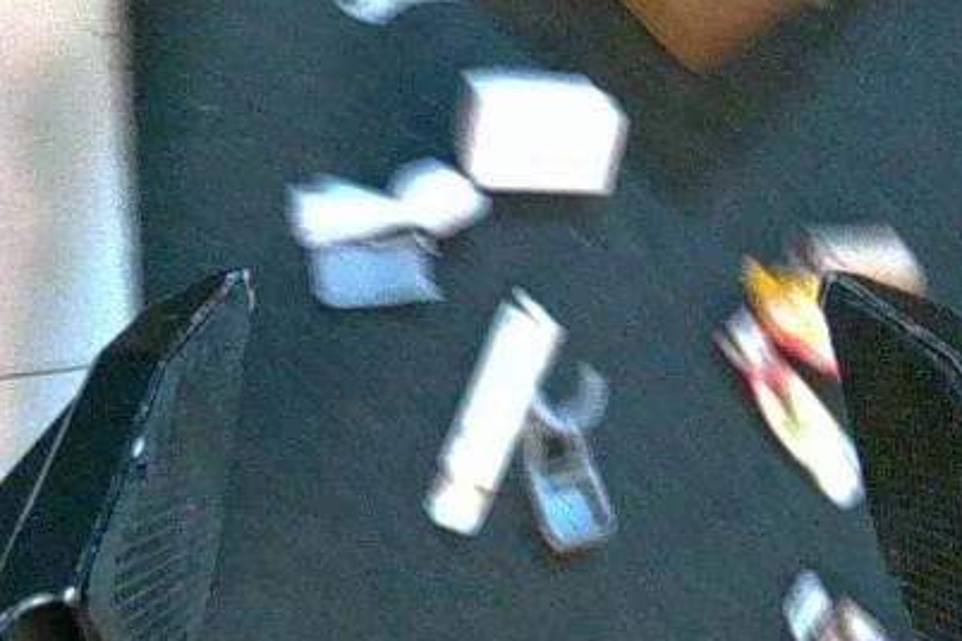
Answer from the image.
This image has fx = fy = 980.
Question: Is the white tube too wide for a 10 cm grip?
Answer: No

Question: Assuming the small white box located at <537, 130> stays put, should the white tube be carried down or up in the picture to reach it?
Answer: up

